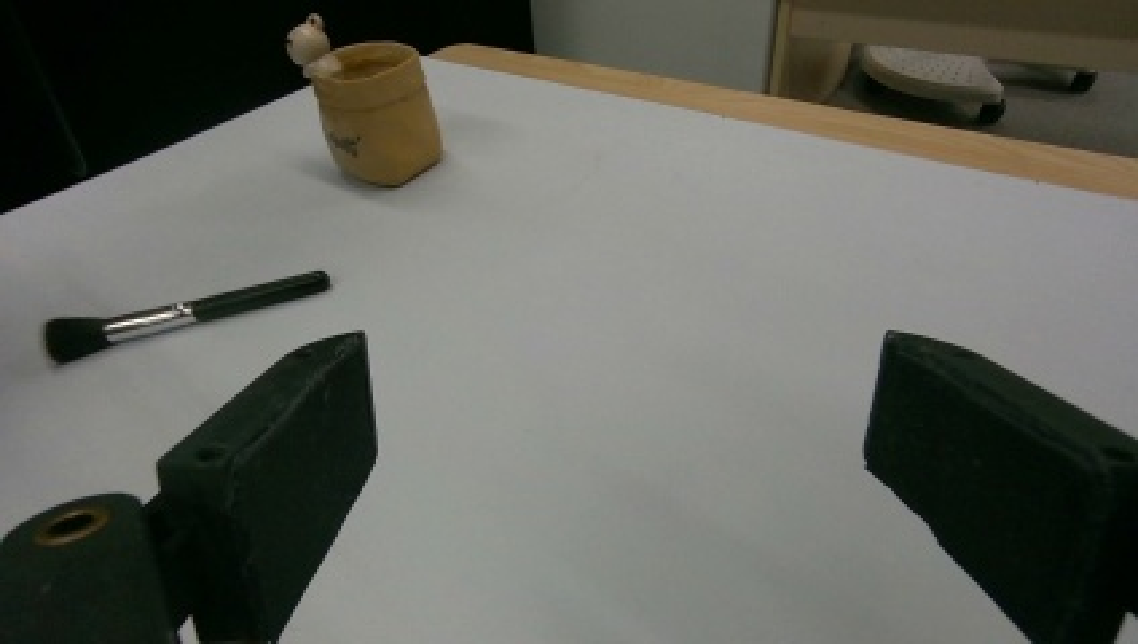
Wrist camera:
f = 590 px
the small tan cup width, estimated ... 0.073 m
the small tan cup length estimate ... 0.105 m
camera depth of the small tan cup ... 0.378 m
